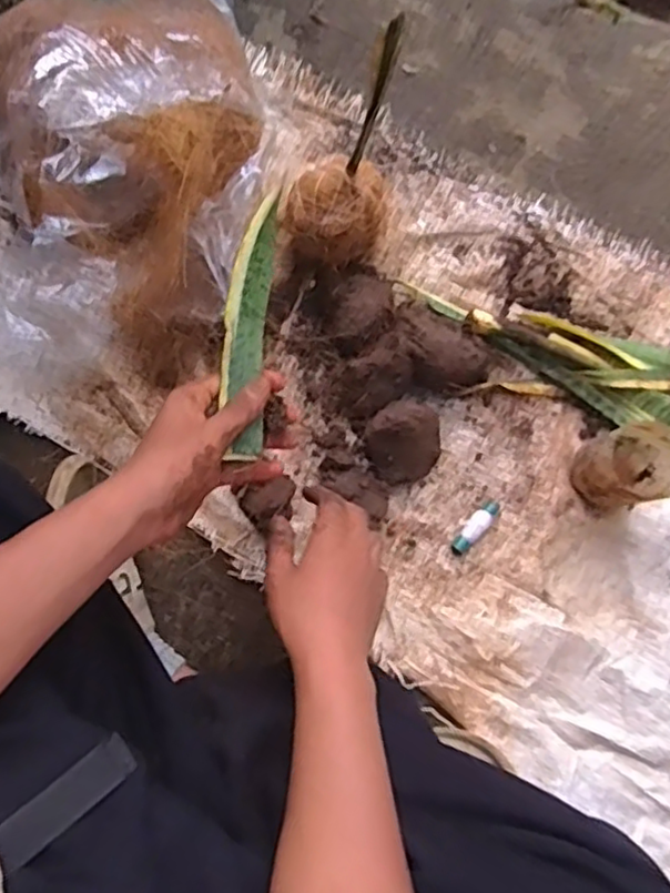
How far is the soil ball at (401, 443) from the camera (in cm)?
67.3
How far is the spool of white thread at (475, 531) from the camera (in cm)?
67.2
